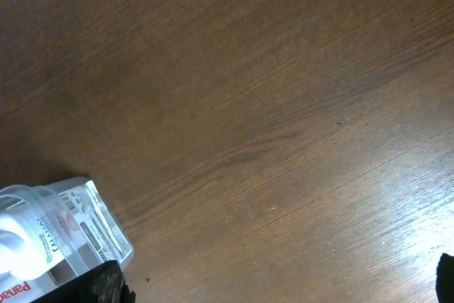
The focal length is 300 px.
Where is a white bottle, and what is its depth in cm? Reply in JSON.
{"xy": [20, 252], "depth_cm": 24.4}
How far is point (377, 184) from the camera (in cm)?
34.0
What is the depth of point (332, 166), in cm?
33.6
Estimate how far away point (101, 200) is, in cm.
33.2
